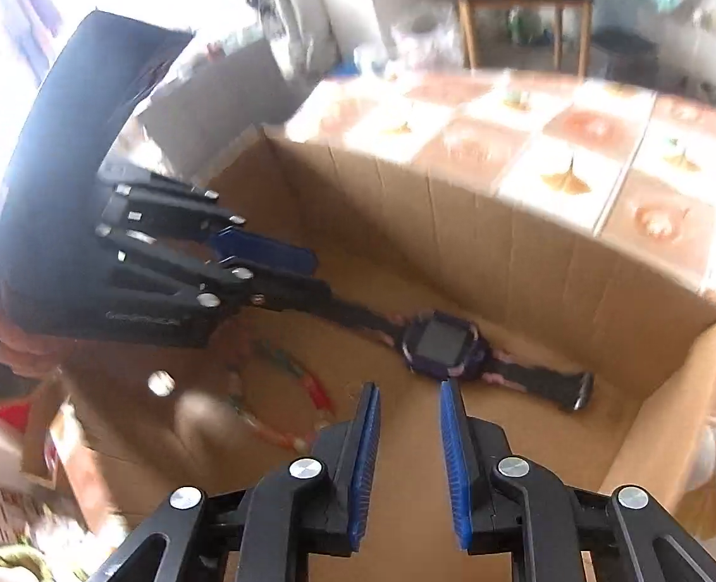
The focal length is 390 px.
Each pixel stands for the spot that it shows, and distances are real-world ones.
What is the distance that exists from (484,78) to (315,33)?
120.9 cm

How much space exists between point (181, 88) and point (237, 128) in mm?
265

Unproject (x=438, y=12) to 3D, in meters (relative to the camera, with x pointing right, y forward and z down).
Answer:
(0.264, 1.175, -1.065)

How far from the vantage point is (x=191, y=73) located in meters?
1.008

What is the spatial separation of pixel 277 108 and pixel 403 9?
1.963 feet

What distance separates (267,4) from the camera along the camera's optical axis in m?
1.117

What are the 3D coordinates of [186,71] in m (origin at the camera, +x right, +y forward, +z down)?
(-0.582, 1.031, -0.704)

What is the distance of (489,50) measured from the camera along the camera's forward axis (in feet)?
4.095

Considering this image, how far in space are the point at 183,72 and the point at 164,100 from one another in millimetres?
133

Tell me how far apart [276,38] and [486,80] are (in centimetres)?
103.2

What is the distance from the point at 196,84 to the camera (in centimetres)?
102.8

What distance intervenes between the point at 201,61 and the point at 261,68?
211 mm

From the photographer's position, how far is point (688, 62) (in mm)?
869

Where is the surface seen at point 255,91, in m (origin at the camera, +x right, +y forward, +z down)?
(-0.369, 1.174, -0.677)

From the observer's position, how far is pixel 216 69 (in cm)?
103.3

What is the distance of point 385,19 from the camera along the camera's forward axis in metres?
1.191

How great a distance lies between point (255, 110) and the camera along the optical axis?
1.218 metres

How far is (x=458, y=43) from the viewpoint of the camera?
1105 mm
